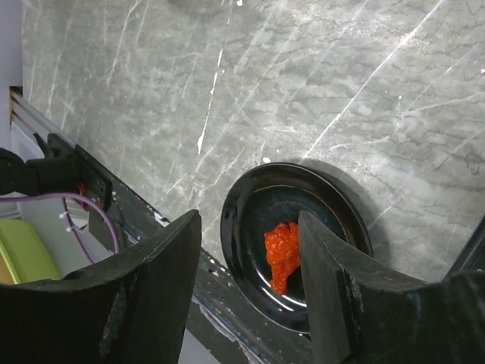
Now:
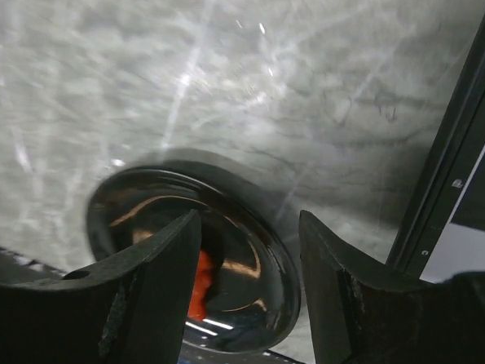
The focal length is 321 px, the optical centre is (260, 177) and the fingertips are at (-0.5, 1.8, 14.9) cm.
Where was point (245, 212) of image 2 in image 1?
[353, 214]
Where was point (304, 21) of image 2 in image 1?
[429, 98]
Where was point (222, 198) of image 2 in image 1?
[337, 197]
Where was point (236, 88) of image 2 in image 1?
[370, 129]
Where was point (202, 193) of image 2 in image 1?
[325, 190]
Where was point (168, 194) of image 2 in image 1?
[298, 187]
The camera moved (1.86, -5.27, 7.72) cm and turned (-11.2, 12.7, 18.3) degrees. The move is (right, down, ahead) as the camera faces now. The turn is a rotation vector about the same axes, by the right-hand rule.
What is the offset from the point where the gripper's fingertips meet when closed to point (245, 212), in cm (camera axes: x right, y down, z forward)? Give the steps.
In image 1: (353, 214)
Lens distortion: small
Corrected for the turn = (353, 214) rotated by (11.2, -12.7, -18.3) degrees = (277, 133)
Shift in y = 133 - 212 = -79 px
Pixels from centre = 133 - 177 = -44 px
Depth = (focal length × move down - pixels from centre × move ahead) / shift = (321 × (-5.27) - (-44) × 7.72) / (-79) = (-1691.67 - (-339.68)) / (-79) = -1351.99 / (-79) = 17.1 cm
Right of the camera = (x - centre x) × depth / focal length = (245 - 260) × 17.1 / 321 = -0.8 cm
Down from the camera = (y - centre y) × depth / focal length = (212 - 177) × 17.1 / 321 = 1.9 cm
From the fingertips = (right, down, depth) - fingertips = (-0.8, 1.9, 17.1) - (-0.5, 1.8, 14.9) = (-0.3, 0.1, 2.2) cm
If I closed now, would that point be between the fingertips? maybe
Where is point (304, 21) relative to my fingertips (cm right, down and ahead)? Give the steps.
In image 1: (429, 98)
Lens distortion: small
Corrected for the turn = (429, 98) rotated by (11.2, -12.7, -18.3) degrees = (315, -2)
Shift in y = -2 - 21 = -23 px
Pixels from centre = -2 - 177 = -179 px
Depth = (focal length × move down - pixels from centre × move ahead) / shift = (321 × (-5.27) - (-179) × 7.72) / (-23) = (-1691.67 - (-1381.88)) / (-23) = -309.79 / (-23) = 13.5 cm
Right of the camera = (x - centre x) × depth / focal length = (304 - 260) × 13.5 / 321 = 1.9 cm
Down from the camera = (y - centre y) × depth / focal length = (21 - 177) × 13.5 / 321 = -6.6 cm
From the fingertips = (right, down, depth) - fingertips = (1.9, -6.6, 13.5) - (-0.5, 1.8, 14.9) = (2.4, -8.4, -1.4) cm
If I closed now, would that point be between the fingertips? no
